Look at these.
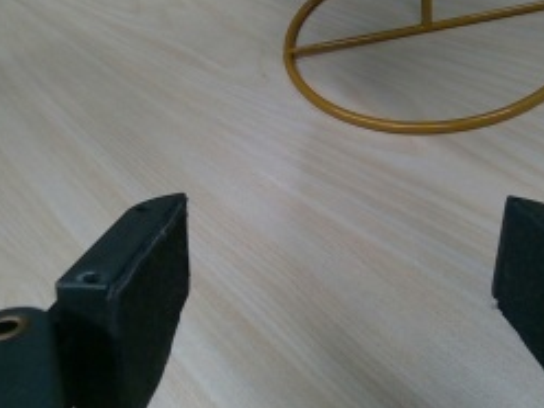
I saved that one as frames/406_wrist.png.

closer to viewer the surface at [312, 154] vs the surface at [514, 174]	The surface at [514, 174]
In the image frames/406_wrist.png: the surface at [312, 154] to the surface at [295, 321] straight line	82 mm
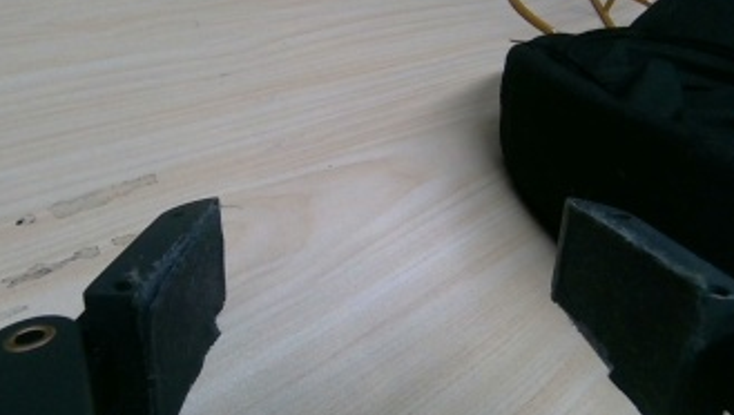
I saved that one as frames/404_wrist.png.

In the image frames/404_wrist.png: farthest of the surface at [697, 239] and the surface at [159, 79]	The surface at [159, 79]
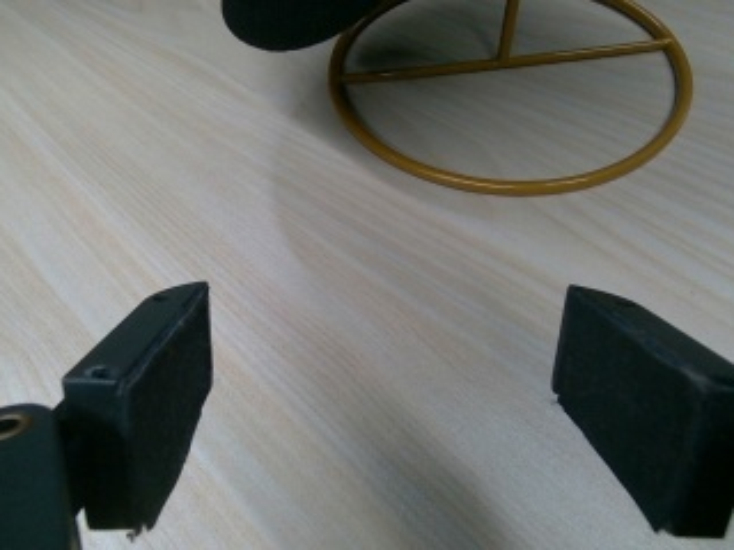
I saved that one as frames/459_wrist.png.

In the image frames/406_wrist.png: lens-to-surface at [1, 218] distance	247 mm
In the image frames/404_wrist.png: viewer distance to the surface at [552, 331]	185 mm
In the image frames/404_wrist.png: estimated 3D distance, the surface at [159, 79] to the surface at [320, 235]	122 mm
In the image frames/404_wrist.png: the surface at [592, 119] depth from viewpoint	191 mm
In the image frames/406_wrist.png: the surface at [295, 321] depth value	178 mm
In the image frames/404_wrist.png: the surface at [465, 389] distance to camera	162 mm
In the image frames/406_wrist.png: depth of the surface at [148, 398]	79 mm
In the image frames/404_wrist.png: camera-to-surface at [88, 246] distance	168 mm
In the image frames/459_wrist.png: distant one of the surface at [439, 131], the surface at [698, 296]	The surface at [439, 131]
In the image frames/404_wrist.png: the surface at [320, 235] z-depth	193 mm
